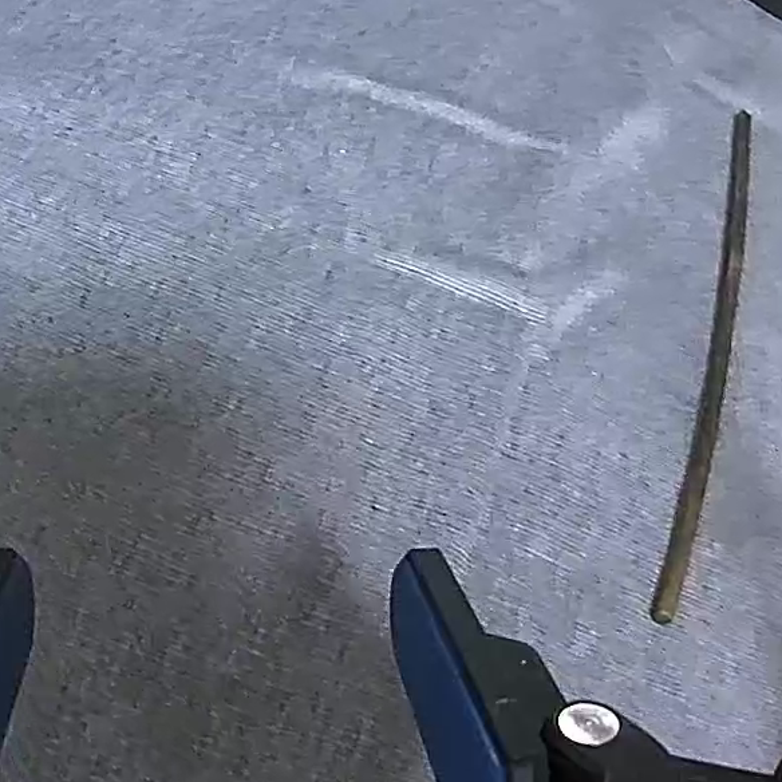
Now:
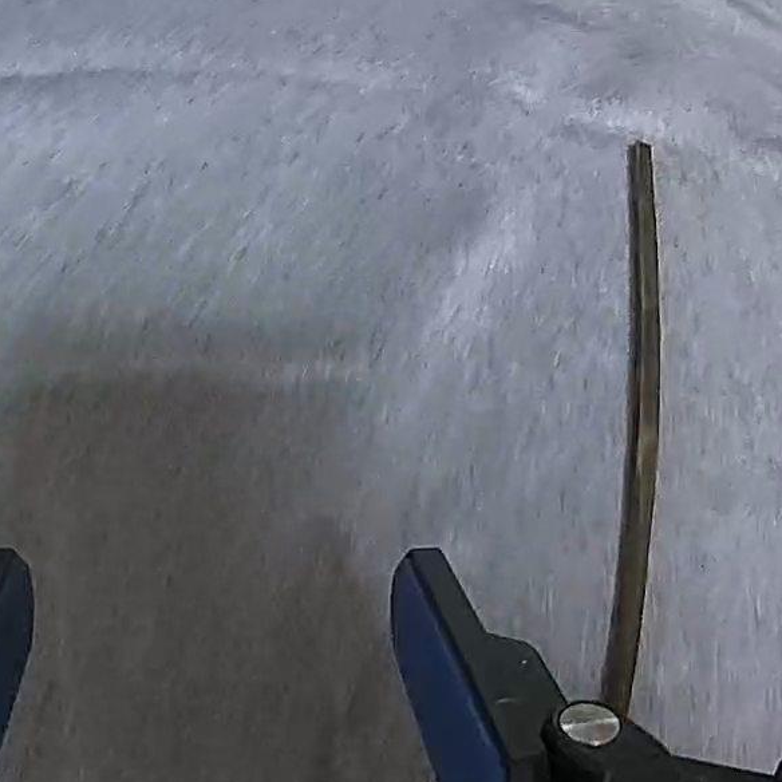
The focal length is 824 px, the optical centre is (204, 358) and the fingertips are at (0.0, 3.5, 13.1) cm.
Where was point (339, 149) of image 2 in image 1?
[545, 39]
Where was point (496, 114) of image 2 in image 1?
[652, 54]
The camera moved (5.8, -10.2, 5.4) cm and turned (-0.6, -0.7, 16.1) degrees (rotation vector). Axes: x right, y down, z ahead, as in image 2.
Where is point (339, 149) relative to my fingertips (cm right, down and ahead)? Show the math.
In image 1: (545, 39)
Lens distortion: too large to triangulate
Depth ~ 23.0 cm
Right of the camera ~ 3.9 cm
Down from the camera ~ -6.0 cm
From the fingertips = (right, down, depth) - fingertips = (3.9, -6.0, 23.0) - (0.0, 3.5, 13.1) = (3.9, -9.5, 9.9) cm
Between the fingers? no
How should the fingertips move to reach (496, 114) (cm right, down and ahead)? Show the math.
In image 1: (652, 54)
Lens distortion: too large to triangulate
Depth ~ 24.0 cm
Right of the camera ~ 9.2 cm
Down from the camera ~ -7.7 cm
From the fingertips = (right, down, depth) - fingertips = (9.2, -7.7, 24.0) - (0.0, 3.5, 13.1) = (9.2, -11.2, 10.9) cm
Between the fingers? no
